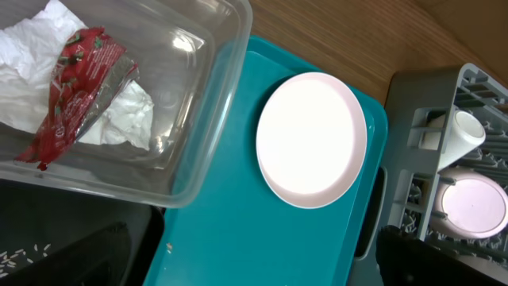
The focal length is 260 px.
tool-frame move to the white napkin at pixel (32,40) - Left 18.8 centimetres; up 5.6 centimetres; forward 16.1 centimetres.
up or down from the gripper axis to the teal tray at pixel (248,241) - Down.
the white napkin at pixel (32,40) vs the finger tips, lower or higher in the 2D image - Higher.
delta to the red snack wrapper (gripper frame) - Left 13.3 centimetres; up 3.3 centimetres; forward 14.6 centimetres.
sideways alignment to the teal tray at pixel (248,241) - Left 1.0 centimetres.
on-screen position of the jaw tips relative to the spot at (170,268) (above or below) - Above.
